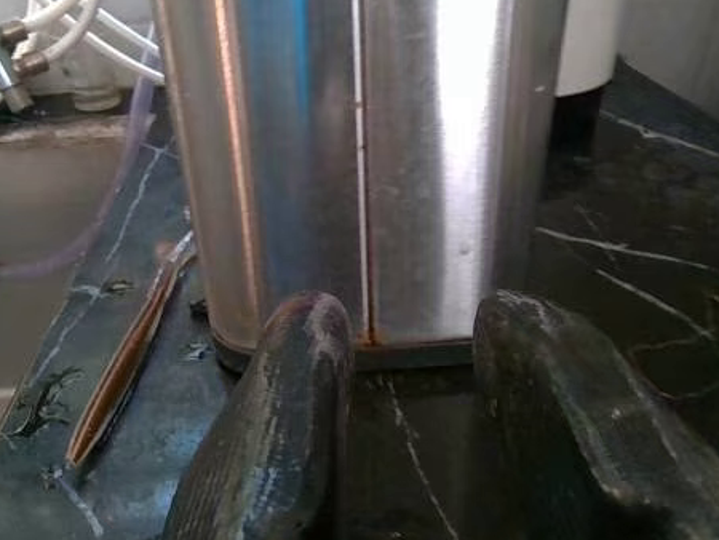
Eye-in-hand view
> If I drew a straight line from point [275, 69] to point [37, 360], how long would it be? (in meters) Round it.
0.14 m
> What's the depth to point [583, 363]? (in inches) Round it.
3 in
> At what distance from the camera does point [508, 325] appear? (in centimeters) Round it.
9 cm
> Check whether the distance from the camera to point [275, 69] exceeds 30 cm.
no
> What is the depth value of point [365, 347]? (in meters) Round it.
0.21 m
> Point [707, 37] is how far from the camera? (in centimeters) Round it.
51 cm
